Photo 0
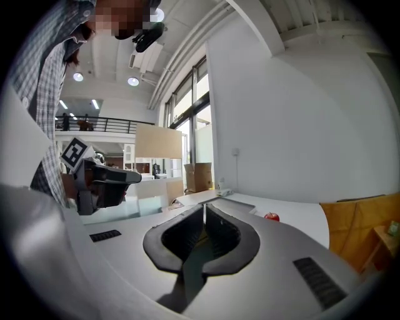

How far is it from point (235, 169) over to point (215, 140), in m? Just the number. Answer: 0.55
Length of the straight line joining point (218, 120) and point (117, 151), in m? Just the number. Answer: 4.78
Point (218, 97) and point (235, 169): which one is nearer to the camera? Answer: point (235, 169)
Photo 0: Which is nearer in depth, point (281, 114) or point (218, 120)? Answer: point (281, 114)
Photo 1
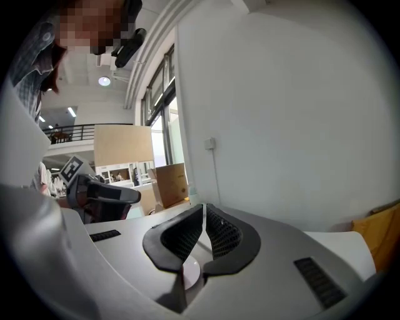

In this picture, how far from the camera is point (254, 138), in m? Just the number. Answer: 0.50
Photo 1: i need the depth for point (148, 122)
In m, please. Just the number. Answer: 2.78
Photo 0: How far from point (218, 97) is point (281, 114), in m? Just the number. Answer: 0.99
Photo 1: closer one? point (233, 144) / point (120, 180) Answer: point (233, 144)
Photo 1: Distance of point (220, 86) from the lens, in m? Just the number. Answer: 0.60
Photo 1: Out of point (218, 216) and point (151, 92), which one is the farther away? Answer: point (151, 92)
